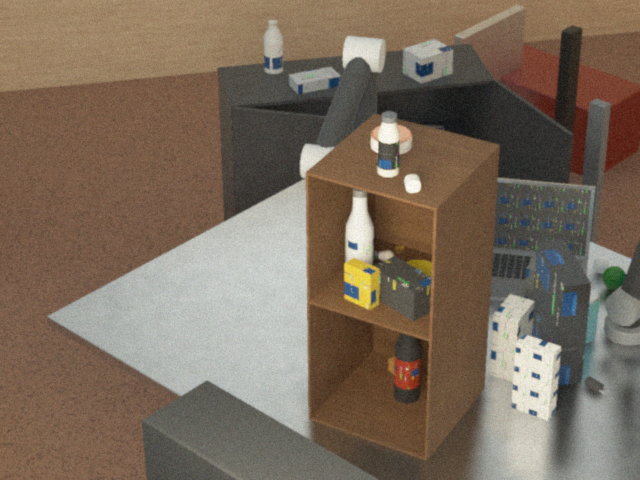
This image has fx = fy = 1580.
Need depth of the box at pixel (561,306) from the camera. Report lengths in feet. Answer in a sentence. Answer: The z-distance from the camera to the box at pixel (561,306) is 11.6 feet.
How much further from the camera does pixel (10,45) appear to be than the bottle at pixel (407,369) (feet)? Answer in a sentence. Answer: Pixel (10,45) is more remote from the camera than the bottle at pixel (407,369) by 11.1 feet.
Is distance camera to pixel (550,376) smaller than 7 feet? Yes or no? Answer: No.
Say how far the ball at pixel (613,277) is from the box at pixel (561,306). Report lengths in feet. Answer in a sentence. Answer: The ball at pixel (613,277) and the box at pixel (561,306) sit about 1.5 feet from each other.
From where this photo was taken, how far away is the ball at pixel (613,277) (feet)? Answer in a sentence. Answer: The camera sees the ball at pixel (613,277) at a depth of 12.9 feet.
